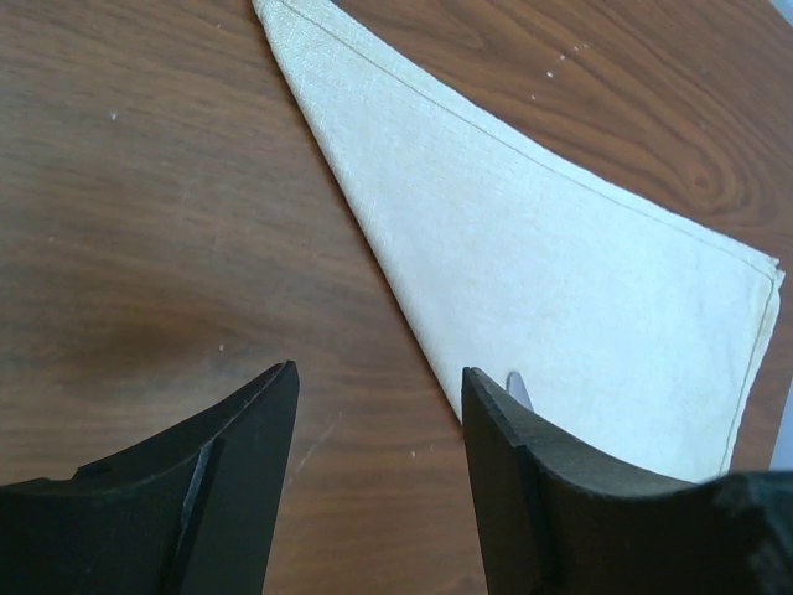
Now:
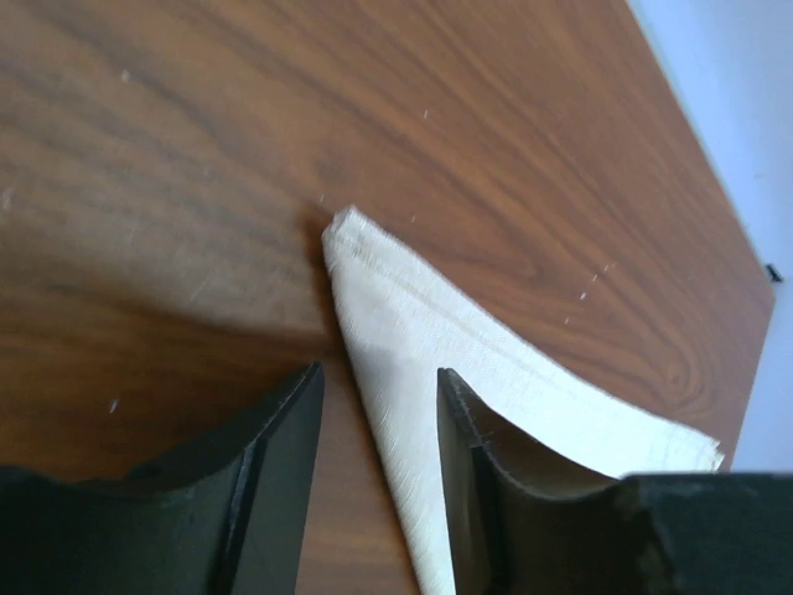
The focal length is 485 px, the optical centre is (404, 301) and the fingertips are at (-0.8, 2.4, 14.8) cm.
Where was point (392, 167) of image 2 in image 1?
out of view
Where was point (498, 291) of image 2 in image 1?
[443, 60]
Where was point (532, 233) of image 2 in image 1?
[472, 7]
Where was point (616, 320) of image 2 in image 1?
[600, 105]
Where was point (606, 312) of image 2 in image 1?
[584, 95]
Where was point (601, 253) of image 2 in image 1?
[567, 32]
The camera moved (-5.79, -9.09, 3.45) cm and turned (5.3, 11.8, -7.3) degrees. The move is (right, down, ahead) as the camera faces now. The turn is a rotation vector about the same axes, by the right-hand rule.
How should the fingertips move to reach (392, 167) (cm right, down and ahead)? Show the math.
Same point in image 1: out of view, so can't triangulate
Depth by eye: about 16.1 cm
Right of the camera = (x - centre x) * depth / focal length = (392 - 404) * 16.1 / 485 = -0.4 cm
Down from the camera = (y - centre y) * depth / focal length = (167 - 301) * 16.1 / 485 = -4.4 cm
From the fingertips = (right, down, depth) - fingertips = (-0.4, -4.4, 16.1) - (-0.8, 2.4, 14.8) = (0.4, -6.8, 1.3) cm
Between the fingers? no
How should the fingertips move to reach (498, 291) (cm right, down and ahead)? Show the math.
Same point in image 1: (443, 60)
Lens distortion: small
With the camera's turn undone = (443, 60) rotated by (-5.3, -11.8, 7.3) degrees = (370, 114)
Shift in y = 114 - 291 = -177 px
Pixels from centre = 114 - 301 = -187 px
Depth = (focal length * move down - pixels from centre * move ahead) / shift = (485 * (-9.09) - (-187) * 3.45) / (-177) = (-4408.65 - (-645.15)) / (-177) = -3763.5 / (-177) = 21.3 cm
Right of the camera = (x - centre x) * depth / focal length = (498 - 404) * 21.3 / 485 = 4.1 cm
Down from the camera = (y - centre y) * depth / focal length = (291 - 301) * 21.3 / 485 = -0.4 cm
From the fingertips = (right, down, depth) - fingertips = (4.1, -0.4, 21.3) - (-0.8, 2.4, 14.8) = (4.9, -2.8, 6.5) cm
Between the fingers? no
